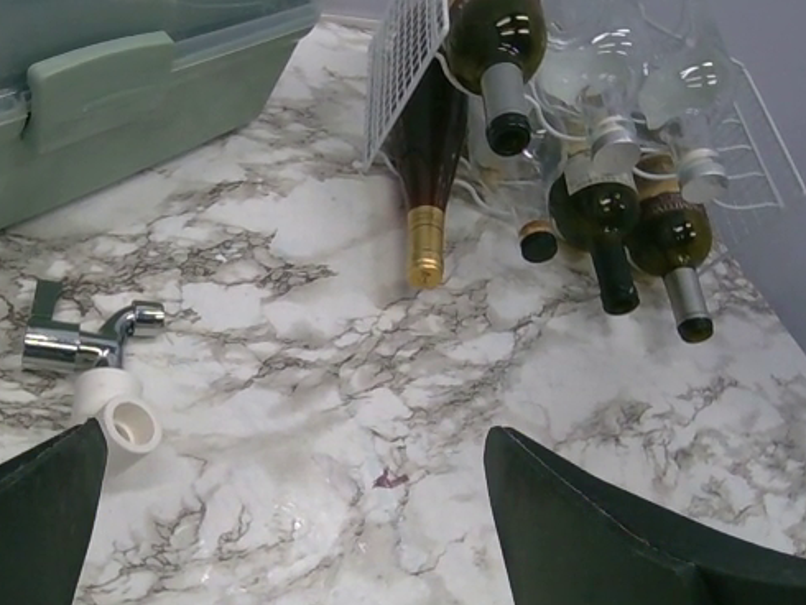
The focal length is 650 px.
the green wine bottle near 499,30 sideways correction = right: 5.3 inches
the green wine bottle near 499,30 ahead of fingertips along the tool axis = 15.6 inches
